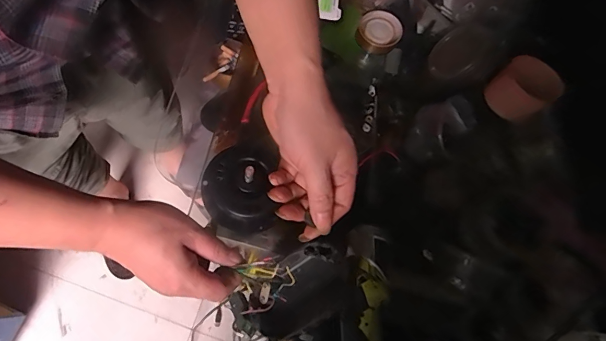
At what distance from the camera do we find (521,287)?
49.5 cm

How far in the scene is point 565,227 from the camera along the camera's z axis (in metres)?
0.508

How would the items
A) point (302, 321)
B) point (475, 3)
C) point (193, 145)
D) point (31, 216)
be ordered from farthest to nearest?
point (193, 145) > point (475, 3) > point (302, 321) > point (31, 216)

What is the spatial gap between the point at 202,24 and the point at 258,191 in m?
1.043

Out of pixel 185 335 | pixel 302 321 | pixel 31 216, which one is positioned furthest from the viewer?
pixel 185 335

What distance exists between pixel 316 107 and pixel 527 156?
0.292m

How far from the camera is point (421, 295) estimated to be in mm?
521

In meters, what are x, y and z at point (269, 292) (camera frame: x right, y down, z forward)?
(-0.041, 0.142, 0.471)

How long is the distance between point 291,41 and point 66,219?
0.805 ft

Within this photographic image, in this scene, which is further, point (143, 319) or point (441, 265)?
point (143, 319)

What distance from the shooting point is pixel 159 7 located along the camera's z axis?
4.107 feet

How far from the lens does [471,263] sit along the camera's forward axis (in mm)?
485

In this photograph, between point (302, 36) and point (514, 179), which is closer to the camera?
point (302, 36)

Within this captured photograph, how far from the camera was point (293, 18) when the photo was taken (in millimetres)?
338

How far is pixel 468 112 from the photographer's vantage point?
52.7 centimetres

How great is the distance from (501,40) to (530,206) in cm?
21.9

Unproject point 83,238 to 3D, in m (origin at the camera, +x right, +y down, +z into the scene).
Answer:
(-0.193, 0.060, 0.329)

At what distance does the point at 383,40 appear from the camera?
1.994ft

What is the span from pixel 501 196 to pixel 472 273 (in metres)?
0.095

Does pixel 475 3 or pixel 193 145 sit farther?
pixel 193 145

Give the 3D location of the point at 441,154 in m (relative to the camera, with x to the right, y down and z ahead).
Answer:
(0.166, -0.021, 0.519)

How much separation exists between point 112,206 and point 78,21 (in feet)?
0.540

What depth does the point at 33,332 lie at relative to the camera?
3.735 feet
